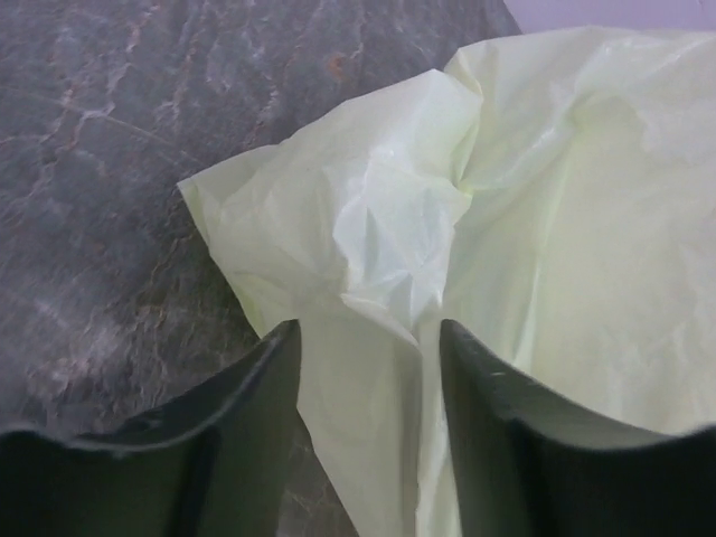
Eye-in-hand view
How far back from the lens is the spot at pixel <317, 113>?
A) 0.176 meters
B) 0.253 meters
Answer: B
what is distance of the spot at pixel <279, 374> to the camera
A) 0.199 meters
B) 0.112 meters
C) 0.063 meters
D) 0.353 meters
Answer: B
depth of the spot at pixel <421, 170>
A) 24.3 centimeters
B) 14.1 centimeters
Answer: B
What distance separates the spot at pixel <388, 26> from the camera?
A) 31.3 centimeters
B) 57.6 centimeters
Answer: A
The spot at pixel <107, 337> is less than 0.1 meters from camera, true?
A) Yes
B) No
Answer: B
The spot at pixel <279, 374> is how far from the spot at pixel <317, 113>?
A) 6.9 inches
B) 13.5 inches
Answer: A
